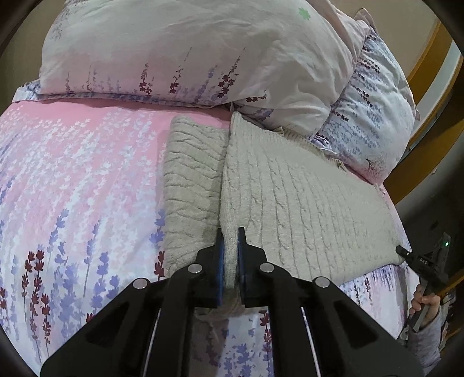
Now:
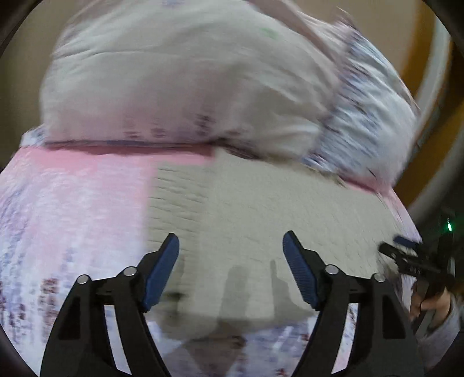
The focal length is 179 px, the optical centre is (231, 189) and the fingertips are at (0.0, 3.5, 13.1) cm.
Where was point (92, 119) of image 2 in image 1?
[101, 68]
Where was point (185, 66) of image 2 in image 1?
[220, 24]
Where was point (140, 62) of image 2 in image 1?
[172, 11]
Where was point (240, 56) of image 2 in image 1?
[275, 26]
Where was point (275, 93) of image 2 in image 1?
[300, 68]
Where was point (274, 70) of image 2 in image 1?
[302, 47]
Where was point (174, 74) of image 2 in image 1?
[206, 31]
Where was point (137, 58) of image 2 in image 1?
[169, 6]
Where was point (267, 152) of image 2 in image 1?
[280, 124]
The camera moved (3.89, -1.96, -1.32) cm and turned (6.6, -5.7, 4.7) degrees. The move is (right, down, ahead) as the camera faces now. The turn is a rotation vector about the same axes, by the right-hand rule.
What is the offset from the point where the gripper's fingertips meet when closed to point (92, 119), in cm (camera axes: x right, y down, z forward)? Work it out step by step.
Match in image 1: (101, 68)
Lens distortion: large, but it has little effect on this depth
With the camera's turn undone = (101, 68) rotated by (-6.6, 5.7, -4.7) degrees = (126, 111)
Parallax in x = 126 - 92 = 34 px
Pixels from centre = 126 - 231 = -105 px
Depth = (focal length * move right - pixels from centre * move ahead) / parallax = (179 * 3.89 - (-105) * (-1.32)) / 34 = (696.31 - 138.6) / 34 = 557.71 / 34 = 16.4 cm
Right of the camera ~ -17.7 cm
Down from the camera ~ -8.9 cm
Offset = (right, down, depth) - fingertips = (-17.7, -8.9, 16.4) - (0.0, 3.5, 13.1) = (-17.7, -12.4, 3.3) cm
Between the fingers? no
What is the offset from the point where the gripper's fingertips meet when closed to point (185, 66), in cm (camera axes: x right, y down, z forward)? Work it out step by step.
Match in image 1: (220, 24)
Lens distortion: large, but it has little effect on this depth
With the camera's turn undone = (220, 24) rotated by (-6.6, 5.7, -4.7) degrees = (227, 60)
Parallax in x = 227 - 185 = 42 px
Pixels from centre = 227 - 231 = -4 px
Depth = (focal length * move right - pixels from centre * move ahead) / parallax = (179 * 3.89 - (-4) * (-1.32)) / 42 = (696.31 - 5.28) / 42 = 691.03 / 42 = 16.5 cm
Right of the camera ~ -5.2 cm
Down from the camera ~ -14.0 cm
Offset = (right, down, depth) - fingertips = (-5.2, -14.0, 16.5) - (0.0, 3.5, 13.1) = (-5.2, -17.5, 3.4) cm
Between the fingers? no
